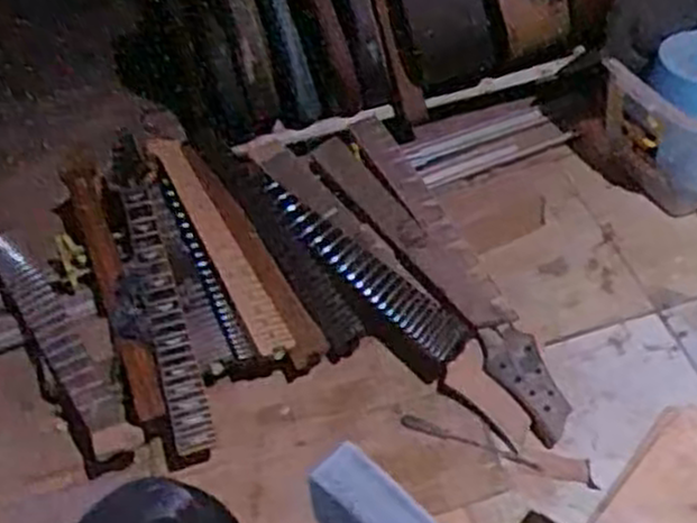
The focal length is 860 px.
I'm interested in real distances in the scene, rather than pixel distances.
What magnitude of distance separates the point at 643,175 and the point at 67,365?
3.191 ft

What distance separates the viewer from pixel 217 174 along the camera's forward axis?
143.9cm

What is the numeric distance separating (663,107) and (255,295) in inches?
27.96

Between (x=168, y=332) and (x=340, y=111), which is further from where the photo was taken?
(x=340, y=111)

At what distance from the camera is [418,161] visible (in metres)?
1.53

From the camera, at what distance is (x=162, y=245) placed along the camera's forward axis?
4.513 ft

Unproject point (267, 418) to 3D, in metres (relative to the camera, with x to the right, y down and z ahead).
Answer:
(-0.120, 0.233, 1.288)

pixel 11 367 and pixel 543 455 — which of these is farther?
pixel 11 367

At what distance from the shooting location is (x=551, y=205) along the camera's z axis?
146.2cm

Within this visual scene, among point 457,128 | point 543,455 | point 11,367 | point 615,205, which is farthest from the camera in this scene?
point 457,128

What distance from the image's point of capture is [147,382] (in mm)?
1227

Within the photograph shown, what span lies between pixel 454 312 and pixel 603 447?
0.28 meters

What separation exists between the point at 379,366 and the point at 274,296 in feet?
0.64

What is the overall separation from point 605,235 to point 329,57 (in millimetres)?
588

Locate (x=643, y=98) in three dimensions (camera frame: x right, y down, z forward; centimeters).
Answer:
(47.4, -26.3, 136.6)

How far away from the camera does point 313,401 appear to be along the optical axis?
1286mm

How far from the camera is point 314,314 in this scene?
1.31 meters

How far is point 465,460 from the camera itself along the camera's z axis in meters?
1.21

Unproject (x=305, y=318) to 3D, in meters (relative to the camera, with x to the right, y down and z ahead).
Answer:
(-0.065, 0.086, 1.311)

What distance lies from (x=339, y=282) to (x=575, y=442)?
423 millimetres

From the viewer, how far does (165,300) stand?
1303mm

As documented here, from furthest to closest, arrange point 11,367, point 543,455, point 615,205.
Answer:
point 615,205, point 11,367, point 543,455
